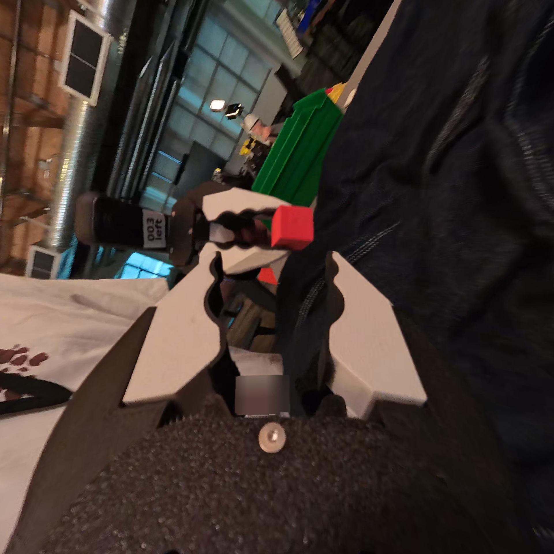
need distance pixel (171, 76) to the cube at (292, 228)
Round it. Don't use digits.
six hundred forty centimetres
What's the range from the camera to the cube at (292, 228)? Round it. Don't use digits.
sixteen centimetres
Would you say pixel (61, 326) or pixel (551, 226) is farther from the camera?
pixel (61, 326)
